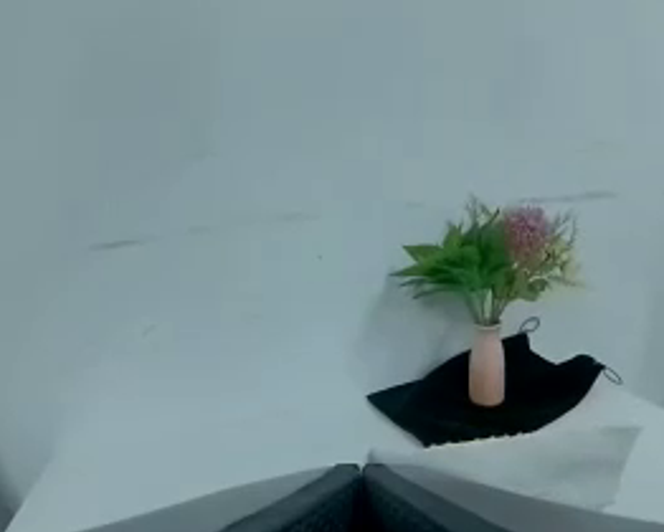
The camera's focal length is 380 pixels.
Tell me the distance from the viewpoint to the plain white wall at (166, 13).
=> 48.0 cm
In the actual world, pixel (49, 363) is how far from the plain white wall at (166, 13)?
=> 54.1 cm
At what distance from the camera does pixel (297, 82) appear?
=> 53.8 cm
From the camera, how far is pixel (264, 383)?
=> 57.5 cm
Distance of pixel (49, 363) from the lens?
=> 49.1 cm
What's the spatial distance between pixel (358, 393) and pixel (130, 333)?
=> 37.0 cm
